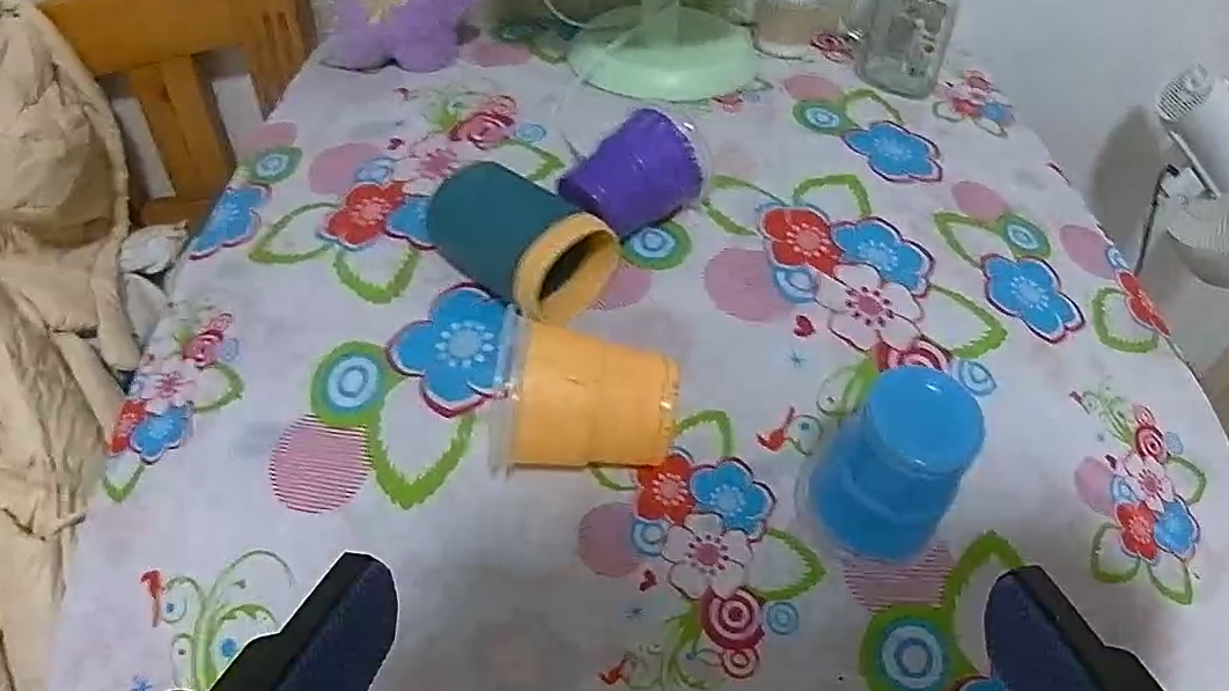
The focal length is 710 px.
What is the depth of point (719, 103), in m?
0.579
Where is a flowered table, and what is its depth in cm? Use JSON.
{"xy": [565, 661], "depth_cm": 28.1}
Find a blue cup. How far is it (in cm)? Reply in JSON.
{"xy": [895, 464], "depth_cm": 27.6}
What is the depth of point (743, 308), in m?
0.424
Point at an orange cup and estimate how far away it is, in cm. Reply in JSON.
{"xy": [594, 401], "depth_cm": 30.5}
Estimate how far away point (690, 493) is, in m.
0.341
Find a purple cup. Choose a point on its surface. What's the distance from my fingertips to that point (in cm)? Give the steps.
Where the fingertips would meet: pixel (684, 540), depth ≈ 13.1 cm
Purple cup: pixel (634, 169), depth ≈ 41.7 cm
Ahead = object depth - fingertip depth = 41.7 - 13.1 = 28.6 cm
Right of the fingertips ≈ -3.0 cm
Down from the fingertips ≈ -14.6 cm
Straight-line distance = √(ahead² + right² + down²) = √(28.6² + (-3.0)² + (-14.6)²) = 32.3 cm
